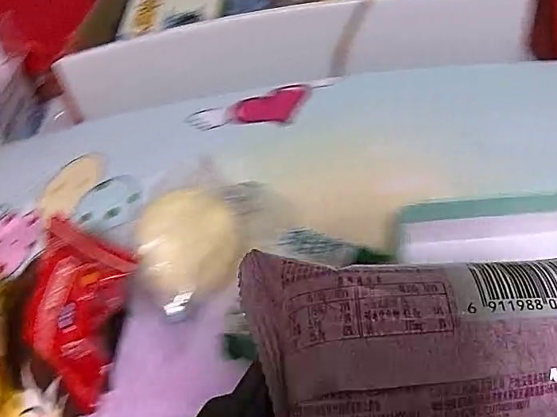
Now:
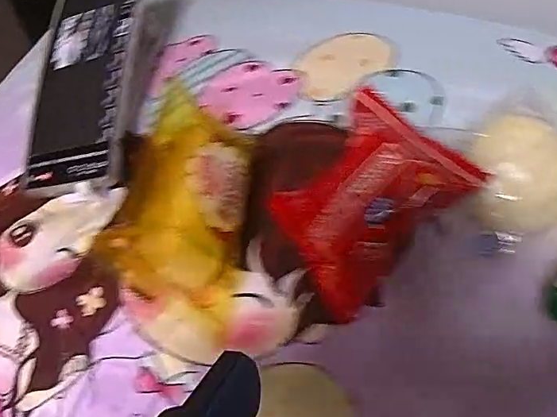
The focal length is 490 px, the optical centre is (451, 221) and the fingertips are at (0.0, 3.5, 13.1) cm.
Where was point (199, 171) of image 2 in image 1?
out of view
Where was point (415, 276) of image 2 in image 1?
[133, 356]
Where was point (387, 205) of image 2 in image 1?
[72, 308]
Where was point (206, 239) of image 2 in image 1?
out of view
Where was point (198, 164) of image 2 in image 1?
out of view
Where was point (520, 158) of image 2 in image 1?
[169, 230]
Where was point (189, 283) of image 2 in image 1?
out of view
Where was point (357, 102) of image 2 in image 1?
[47, 231]
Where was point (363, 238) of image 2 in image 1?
[64, 342]
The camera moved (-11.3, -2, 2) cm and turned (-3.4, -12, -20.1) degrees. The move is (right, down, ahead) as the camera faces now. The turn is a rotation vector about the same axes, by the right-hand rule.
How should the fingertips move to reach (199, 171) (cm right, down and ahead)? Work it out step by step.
Same point in image 1: out of view, so can't triangulate
Depth by eye ≈ 17.9 cm
Right of the camera ≈ -10.2 cm
Down from the camera ≈ -2.0 cm
Offset = (right, down, depth) - fingertips = (-10.2, -2.0, 17.9) - (0.0, 3.5, 13.1) = (-10.2, -5.5, 4.8) cm
If I closed now, would that point be between the fingertips? no
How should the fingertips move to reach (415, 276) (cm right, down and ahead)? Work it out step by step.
Same point in image 1: (133, 356)
Lens distortion: too large to triangulate
Depth by eye ≈ 21.6 cm
Right of the camera = (x - centre x) * depth / focal length = (415 - 451) * 21.6 / 490 = -1.6 cm
Down from the camera = (y - centre y) * depth / focal length = (276 - 221) * 21.6 / 490 = 2.4 cm
Offset = (right, down, depth) - fingertips = (-1.6, 2.4, 21.6) - (0.0, 3.5, 13.1) = (-1.6, -1.1, 8.5) cm
If I closed now, would that point be between the fingertips? no
